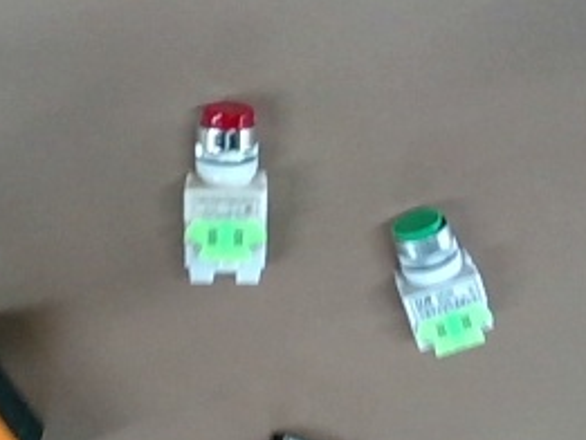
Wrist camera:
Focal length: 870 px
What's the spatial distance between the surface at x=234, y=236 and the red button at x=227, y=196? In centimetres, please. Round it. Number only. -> 2
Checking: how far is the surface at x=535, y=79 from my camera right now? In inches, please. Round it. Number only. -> 16
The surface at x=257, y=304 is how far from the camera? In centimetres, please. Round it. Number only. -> 43
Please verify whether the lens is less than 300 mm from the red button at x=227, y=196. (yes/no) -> no
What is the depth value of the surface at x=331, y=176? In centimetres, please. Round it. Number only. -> 41
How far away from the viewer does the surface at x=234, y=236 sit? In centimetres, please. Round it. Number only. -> 39
